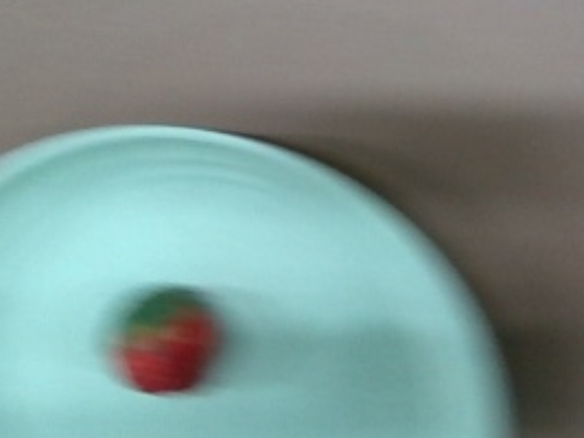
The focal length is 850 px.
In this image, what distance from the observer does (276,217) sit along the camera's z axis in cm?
26.9

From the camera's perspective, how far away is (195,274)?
0.281 m

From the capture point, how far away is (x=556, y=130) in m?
0.251

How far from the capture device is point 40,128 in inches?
11.21

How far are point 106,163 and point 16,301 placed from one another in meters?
0.060

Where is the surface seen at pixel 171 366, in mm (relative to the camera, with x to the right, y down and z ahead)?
(-36, 45, 279)

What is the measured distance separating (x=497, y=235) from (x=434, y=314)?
0.032 m

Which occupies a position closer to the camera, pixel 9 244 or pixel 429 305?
pixel 429 305

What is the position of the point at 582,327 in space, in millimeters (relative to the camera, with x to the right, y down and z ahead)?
(94, 35, 267)

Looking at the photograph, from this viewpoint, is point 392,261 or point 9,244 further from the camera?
point 9,244

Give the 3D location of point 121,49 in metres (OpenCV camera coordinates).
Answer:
(-0.052, -0.053, 0.272)

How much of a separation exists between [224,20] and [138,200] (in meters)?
0.062

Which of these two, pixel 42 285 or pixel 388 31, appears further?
pixel 42 285

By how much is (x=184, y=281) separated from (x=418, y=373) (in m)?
0.080

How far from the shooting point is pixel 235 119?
0.271 metres

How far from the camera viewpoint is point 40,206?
275 millimetres

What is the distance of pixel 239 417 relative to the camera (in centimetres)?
29.3

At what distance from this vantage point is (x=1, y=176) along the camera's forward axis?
26.4 centimetres

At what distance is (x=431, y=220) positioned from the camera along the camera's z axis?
0.877 ft

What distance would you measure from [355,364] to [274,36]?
107 millimetres

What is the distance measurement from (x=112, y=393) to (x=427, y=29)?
6.23 inches
